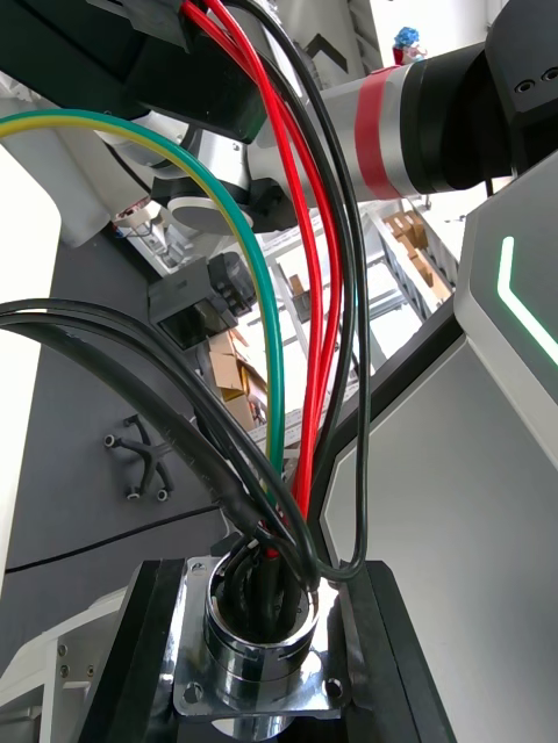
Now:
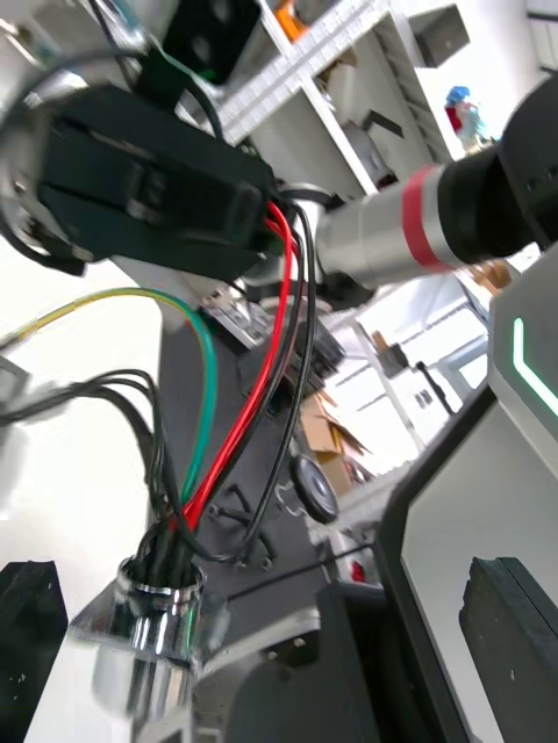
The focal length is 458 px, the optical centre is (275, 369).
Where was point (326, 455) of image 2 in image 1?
[231, 393]
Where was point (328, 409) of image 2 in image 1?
[238, 347]
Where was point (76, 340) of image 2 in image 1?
out of view
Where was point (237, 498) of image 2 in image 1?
[137, 429]
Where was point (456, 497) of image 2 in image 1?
[400, 449]
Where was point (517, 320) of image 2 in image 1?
[508, 238]
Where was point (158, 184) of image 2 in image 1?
out of view
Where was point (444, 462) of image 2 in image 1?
[389, 406]
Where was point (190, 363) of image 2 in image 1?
[93, 284]
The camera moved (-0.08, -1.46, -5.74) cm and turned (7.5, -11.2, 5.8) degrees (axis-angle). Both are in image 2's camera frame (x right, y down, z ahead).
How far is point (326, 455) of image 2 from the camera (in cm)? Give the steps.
Same point in image 1: (231, 393)
Lens distortion: small
Corrected for the turn = (231, 393) rotated by (-7.5, 11.2, -5.8) degrees = (327, 454)
Parallax in x = 327 - 326 = 1 px, too small to triangulate
Depth by eye: about 295.6 cm
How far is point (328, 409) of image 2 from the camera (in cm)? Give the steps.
Same point in image 1: (238, 347)
Lens distortion: small
Corrected for the turn = (238, 347) rotated by (-7.5, 11.2, -5.8) degrees = (329, 406)
Parallax in y = 406 - 409 = -3 px, too small to triangulate
Depth by eye: about 312.7 cm
